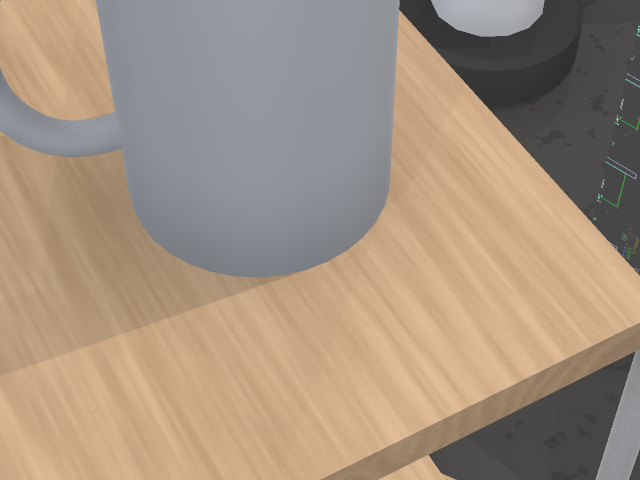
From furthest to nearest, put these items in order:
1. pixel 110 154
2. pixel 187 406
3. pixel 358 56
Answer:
pixel 110 154
pixel 187 406
pixel 358 56

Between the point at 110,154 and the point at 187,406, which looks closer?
the point at 187,406

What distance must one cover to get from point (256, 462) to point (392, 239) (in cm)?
7.9

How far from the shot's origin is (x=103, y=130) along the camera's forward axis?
353mm

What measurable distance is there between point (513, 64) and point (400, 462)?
410 millimetres

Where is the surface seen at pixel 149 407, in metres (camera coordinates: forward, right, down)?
(0.332, -0.043, 0.042)

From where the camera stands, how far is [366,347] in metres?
0.343

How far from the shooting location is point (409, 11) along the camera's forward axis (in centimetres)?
73.1

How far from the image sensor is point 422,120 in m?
0.396

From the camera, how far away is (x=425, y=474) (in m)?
0.567

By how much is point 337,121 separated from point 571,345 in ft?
0.282

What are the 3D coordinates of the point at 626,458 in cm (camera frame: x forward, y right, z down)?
(40.1, 9.3, 6.7)

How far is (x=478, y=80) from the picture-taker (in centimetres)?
71.3

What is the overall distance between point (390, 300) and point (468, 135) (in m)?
0.067

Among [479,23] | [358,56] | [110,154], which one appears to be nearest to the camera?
[358,56]

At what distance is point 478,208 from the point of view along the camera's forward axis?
374 mm

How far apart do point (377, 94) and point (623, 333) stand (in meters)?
0.091

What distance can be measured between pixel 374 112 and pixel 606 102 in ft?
1.407

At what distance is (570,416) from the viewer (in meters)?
0.604

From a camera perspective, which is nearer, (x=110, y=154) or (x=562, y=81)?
(x=110, y=154)

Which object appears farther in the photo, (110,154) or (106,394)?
(110,154)

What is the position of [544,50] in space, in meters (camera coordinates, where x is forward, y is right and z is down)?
(0.711, 0.121, -0.102)

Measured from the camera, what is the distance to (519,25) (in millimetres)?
717
